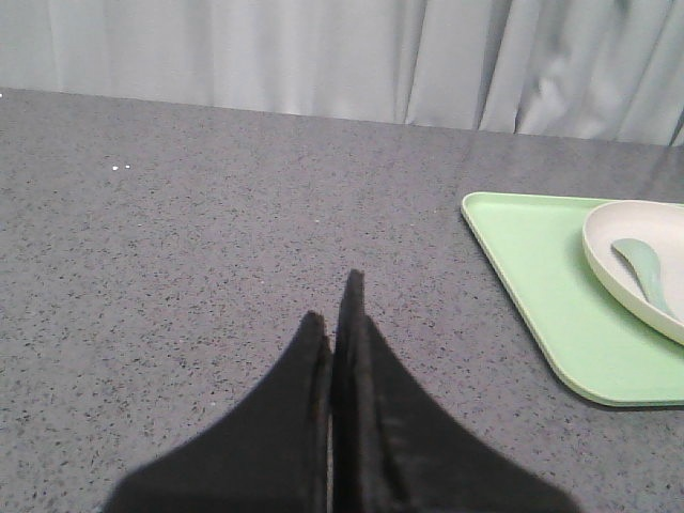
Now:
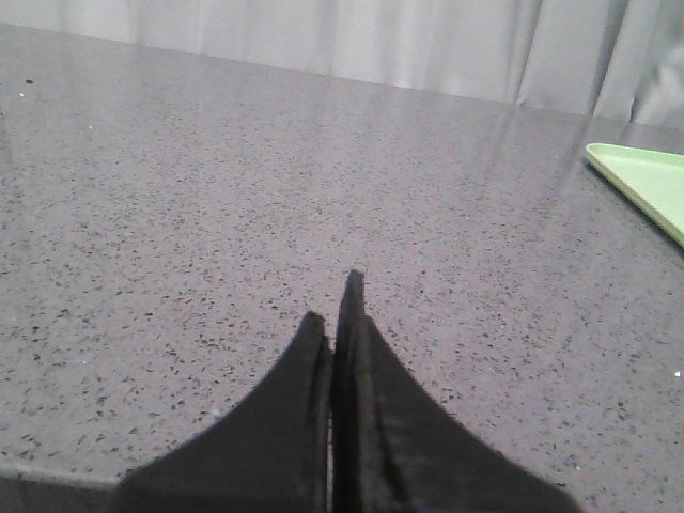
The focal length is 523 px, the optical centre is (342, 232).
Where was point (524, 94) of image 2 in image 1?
[412, 114]
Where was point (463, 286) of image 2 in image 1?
hidden
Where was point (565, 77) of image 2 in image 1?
[451, 95]
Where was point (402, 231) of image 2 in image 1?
hidden
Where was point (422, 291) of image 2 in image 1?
hidden
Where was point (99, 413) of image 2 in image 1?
out of view
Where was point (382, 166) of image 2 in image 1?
[255, 263]
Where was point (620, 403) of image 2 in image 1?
out of view
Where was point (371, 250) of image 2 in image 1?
hidden
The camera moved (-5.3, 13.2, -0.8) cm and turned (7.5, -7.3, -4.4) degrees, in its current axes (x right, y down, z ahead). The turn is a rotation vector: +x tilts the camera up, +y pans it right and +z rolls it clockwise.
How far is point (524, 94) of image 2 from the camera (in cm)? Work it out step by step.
Same point in image 1: (412, 114)
Lens distortion: small
Corrected for the turn = (412, 114) rotated by (-7.5, 7.3, 4.4) degrees = (486, 190)
Shift in y = 190 − 94 = 96 px
Pixels from centre = 190 − 232 = -42 px
Depth = (focal length × move down − pixels from centre × move ahead) / shift = (523 × 13.2 − (-42) × (-0.8)) / 96 = (6903.6 − 33.6) / 96 = 6870 / 96 = 71.6 cm
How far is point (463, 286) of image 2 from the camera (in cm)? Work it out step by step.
Same point in image 1: hidden, so can't triangulate
Depth by eye ≈ 28.2 cm
